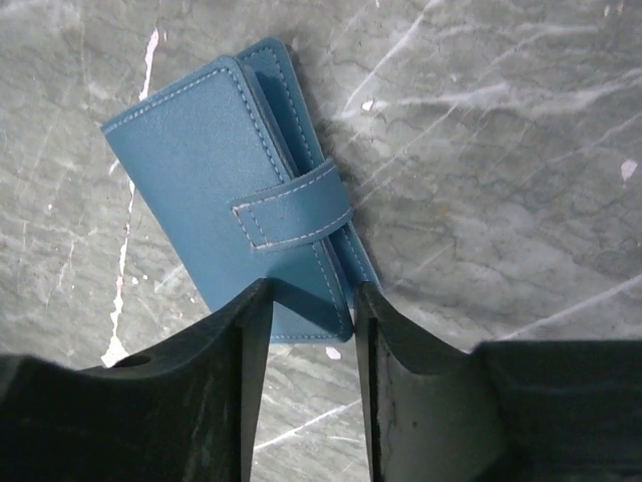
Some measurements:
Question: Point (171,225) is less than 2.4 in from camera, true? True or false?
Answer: False.

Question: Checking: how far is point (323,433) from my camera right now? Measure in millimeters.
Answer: 209 mm.

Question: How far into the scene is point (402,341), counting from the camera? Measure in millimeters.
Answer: 85 mm.

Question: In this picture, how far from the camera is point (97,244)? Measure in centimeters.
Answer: 20.5 cm.

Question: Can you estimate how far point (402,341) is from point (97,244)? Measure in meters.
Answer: 0.183 m.

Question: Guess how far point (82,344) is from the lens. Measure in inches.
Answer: 9.9 in.

